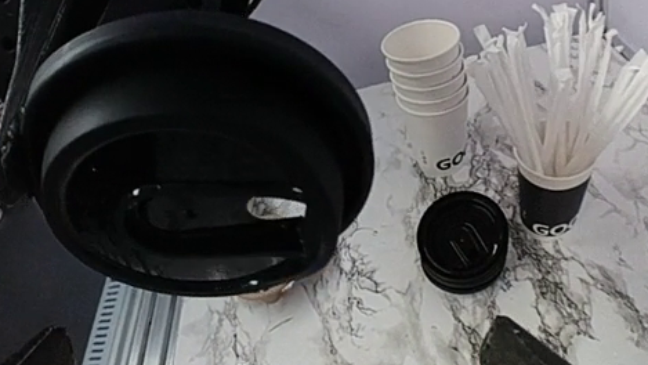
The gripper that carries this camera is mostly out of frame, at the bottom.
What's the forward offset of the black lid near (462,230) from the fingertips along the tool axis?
I'd say 277 millimeters.
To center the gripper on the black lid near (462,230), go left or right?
right
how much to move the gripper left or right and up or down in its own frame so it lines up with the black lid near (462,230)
It's 182 millimeters to the right and 200 millimeters down.
